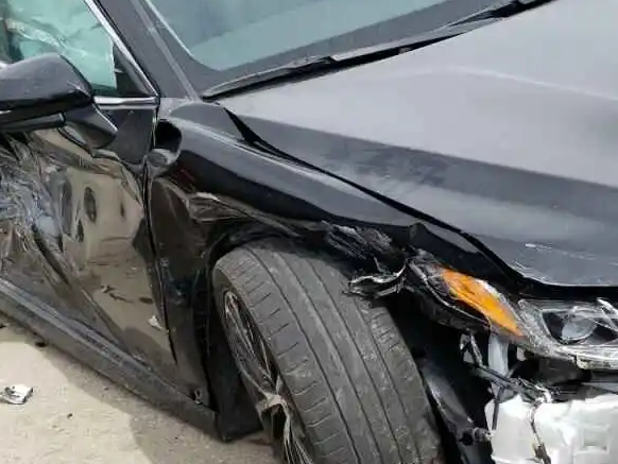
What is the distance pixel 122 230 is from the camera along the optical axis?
2.84 meters

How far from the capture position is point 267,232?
2.41 m

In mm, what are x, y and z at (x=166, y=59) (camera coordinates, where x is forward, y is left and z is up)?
(2693, 326, 397)

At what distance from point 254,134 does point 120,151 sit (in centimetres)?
46

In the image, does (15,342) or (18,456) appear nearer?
(18,456)

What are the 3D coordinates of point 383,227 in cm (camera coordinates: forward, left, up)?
(213, -14, 1)

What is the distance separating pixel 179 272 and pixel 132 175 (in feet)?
0.84

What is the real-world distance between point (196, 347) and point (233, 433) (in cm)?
28

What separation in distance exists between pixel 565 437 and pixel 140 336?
1.40 metres

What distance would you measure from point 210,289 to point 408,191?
2.24 ft

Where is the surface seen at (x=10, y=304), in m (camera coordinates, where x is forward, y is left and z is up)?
(3.79, 0.96, -0.24)

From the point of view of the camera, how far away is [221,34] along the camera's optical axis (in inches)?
109

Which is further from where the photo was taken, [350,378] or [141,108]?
[141,108]

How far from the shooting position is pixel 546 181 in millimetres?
2029

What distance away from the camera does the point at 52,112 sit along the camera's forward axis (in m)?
2.68

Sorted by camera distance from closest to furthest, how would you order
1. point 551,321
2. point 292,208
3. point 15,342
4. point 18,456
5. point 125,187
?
point 551,321, point 292,208, point 125,187, point 18,456, point 15,342

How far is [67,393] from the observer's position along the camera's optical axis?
143 inches

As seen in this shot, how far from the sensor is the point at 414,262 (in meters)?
2.10

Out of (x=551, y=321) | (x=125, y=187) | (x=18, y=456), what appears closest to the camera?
(x=551, y=321)

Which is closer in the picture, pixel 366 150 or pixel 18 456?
pixel 366 150

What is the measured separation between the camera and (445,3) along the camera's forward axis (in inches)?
115

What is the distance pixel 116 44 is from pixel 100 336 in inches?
35.4

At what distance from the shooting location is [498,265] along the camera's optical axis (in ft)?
6.38
